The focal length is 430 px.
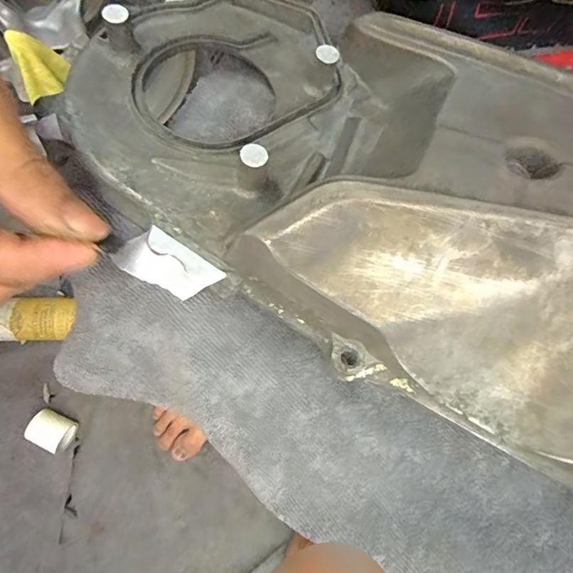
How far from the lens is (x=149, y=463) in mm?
624

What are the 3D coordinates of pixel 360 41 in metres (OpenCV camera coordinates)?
(0.038, -0.125, 0.222)

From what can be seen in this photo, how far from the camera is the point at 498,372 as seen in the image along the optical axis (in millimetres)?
178

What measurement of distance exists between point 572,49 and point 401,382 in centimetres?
23.9

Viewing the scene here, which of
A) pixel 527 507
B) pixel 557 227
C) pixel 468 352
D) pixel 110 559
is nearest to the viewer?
pixel 557 227

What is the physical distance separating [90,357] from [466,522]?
20.0cm

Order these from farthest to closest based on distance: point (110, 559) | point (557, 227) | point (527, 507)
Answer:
point (110, 559) → point (527, 507) → point (557, 227)

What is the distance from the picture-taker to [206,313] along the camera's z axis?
20.1 centimetres

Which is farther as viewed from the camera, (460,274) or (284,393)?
(284,393)

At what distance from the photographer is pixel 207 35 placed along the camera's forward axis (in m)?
0.230

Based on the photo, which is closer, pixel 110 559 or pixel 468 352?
pixel 468 352

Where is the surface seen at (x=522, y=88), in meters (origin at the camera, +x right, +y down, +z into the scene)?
(0.105, -0.088, 0.193)

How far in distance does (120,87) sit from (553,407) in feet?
0.793

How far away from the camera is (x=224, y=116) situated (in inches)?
9.20

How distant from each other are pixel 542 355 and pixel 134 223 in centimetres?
18.7

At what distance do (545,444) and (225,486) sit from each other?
0.528 m

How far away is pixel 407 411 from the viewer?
0.230 meters

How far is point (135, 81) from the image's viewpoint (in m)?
0.212

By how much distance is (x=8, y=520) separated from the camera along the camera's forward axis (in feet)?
1.944

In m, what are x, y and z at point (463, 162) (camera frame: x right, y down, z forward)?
(0.071, -0.050, 0.173)

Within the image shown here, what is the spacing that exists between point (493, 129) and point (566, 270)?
2.65 inches

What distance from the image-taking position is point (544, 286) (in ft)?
0.531
